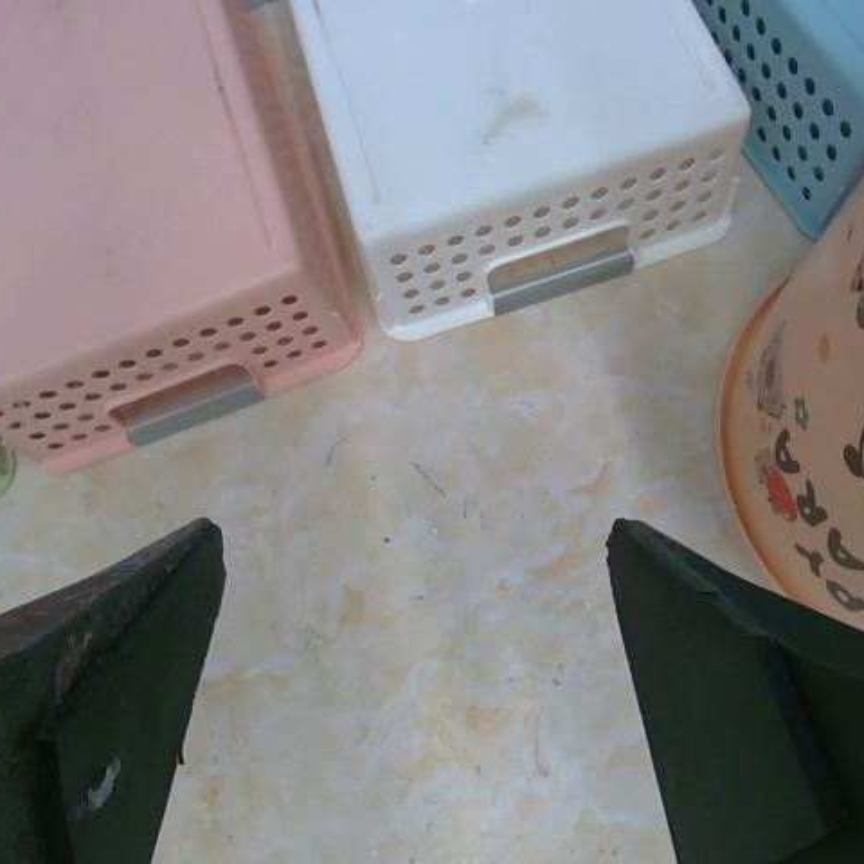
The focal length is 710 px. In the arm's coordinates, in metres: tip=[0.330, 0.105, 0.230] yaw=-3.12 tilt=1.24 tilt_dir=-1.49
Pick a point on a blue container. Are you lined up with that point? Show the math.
Blue container: pixel (830, 72)
Where the gripper would land if it went straight down: (500, 630)
Offset right in the image ~ 0.167 m
Offset up in the image ~ 0.239 m
Image right, in the arm's axes = (cos(yaw), sin(yaw)) = (cos(-3.12), sin(-3.12)) = (-1.000, -0.022)
Image up, in the arm's axes = (-sin(yaw), cos(yaw)) = (0.022, -1.000)
Move = offset right * image right + offset up * image up = 0.167 * (-1.000, -0.022) + 0.239 * (0.022, -1.000) = (-0.162, -0.243) m
New position = tip + move = (0.330, 0.105) + (-0.162, -0.243) = (0.168, -0.138) m
Length of the move = sqrt((-0.162)**2 + (-0.243)**2) = 0.292 m
Lined up (within 0.02 m)? 0.292 >= 0.02, so no
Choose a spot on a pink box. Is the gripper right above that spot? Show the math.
Pink box: pixel (135, 270)
Where the gripper would land if it went straight down: (500, 630)
Offset right in the image ~ -0.166 m
Offset up in the image ~ 0.163 m
Image right, in the arm's axes = (cos(yaw), sin(yaw)) = (cos(-3.12), sin(-3.12)) = (-1.000, -0.022)
Image up, in the arm's axes = (-sin(yaw), cos(yaw)) = (0.022, -1.000)
Move = offset right * image right + offset up * image up = -0.166 * (-1.000, -0.022) + 0.163 * (0.022, -1.000) = (0.170, -0.159) m
New position = tip + move = (0.330, 0.105) + (0.170, -0.159) = (0.500, -0.054) m
Length of the move = sqrt(0.170**2 + (-0.159)**2) = 0.233 m
Lined up (within 0.02 m)? 0.233 >= 0.02, so no
